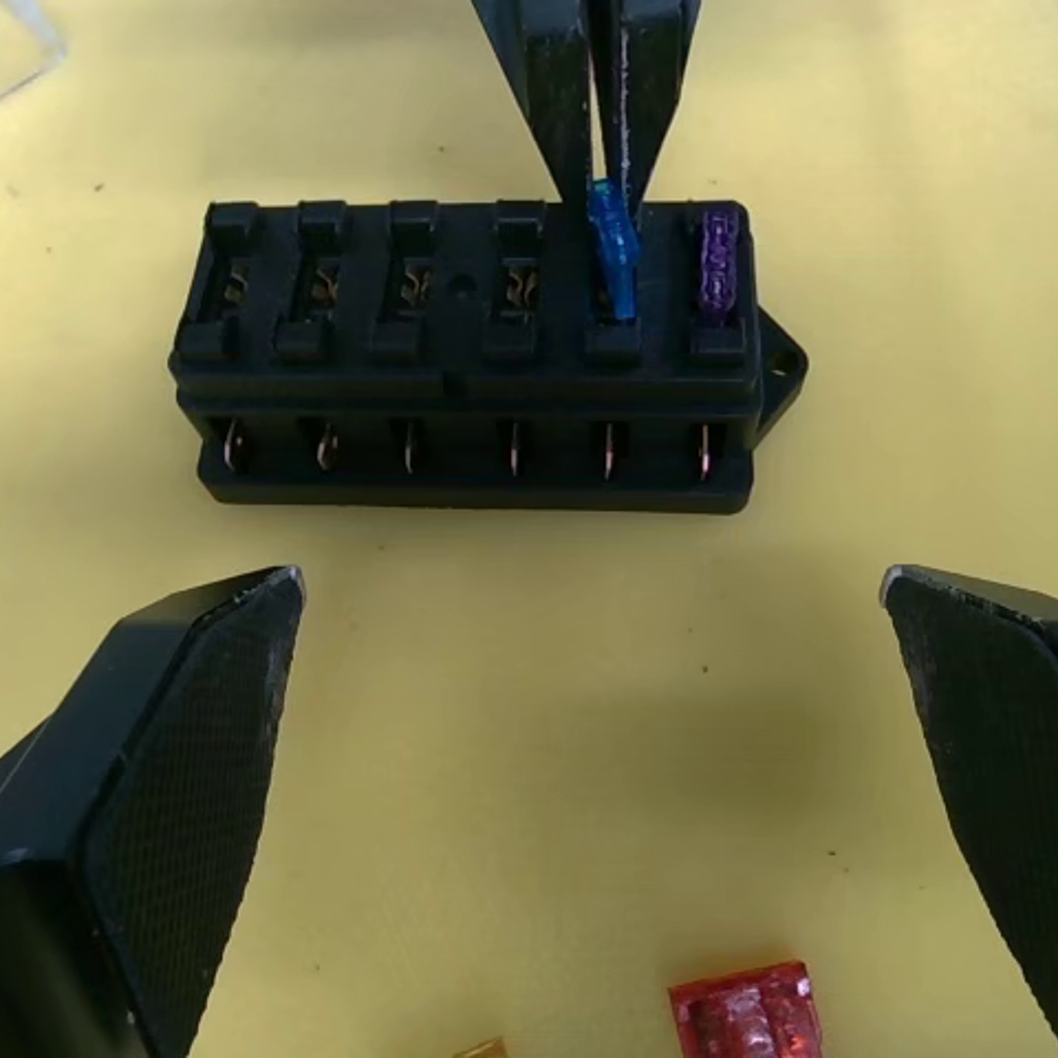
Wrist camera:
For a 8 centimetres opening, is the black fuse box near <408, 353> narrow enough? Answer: yep
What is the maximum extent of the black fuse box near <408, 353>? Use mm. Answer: 101 millimetres
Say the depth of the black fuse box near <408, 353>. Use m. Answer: 0.125 metres
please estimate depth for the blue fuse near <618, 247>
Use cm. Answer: 12.3 centimetres
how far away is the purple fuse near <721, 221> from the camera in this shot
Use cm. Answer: 13.1 centimetres
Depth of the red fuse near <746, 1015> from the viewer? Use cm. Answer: 10.6 centimetres
